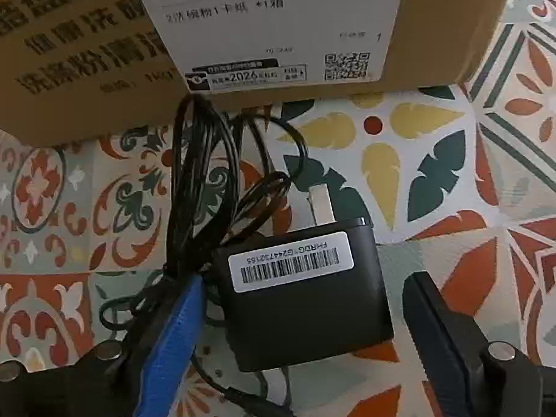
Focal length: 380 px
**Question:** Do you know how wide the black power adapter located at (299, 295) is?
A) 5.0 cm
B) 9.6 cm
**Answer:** A

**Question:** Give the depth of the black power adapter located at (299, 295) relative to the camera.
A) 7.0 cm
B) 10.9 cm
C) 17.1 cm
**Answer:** B

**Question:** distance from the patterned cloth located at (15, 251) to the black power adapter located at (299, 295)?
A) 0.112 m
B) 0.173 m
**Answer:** B

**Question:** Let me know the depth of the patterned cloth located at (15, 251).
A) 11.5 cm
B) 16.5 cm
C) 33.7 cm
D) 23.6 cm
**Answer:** B

